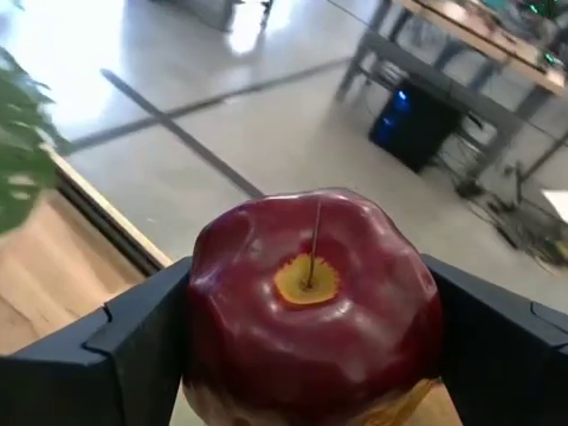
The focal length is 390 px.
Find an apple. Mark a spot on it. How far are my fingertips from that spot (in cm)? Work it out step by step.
Where the fingertips would meet: pixel (315, 275), depth ≈ 10.9 cm
Apple: pixel (317, 341), depth ≈ 7.3 cm
Ahead = object depth − fingertip depth = 7.3 − 10.9 = -3.6 cm
Right of the fingertips ≈ -0.3 cm
Down from the fingertips ≈ 0.7 cm
Total distance = √(ahead² + right² + down²) = √((-3.6)² + (-0.3)² + 0.7²) = 3.7 cm
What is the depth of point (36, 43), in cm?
224.2
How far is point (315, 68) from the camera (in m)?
3.29
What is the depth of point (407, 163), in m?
2.73
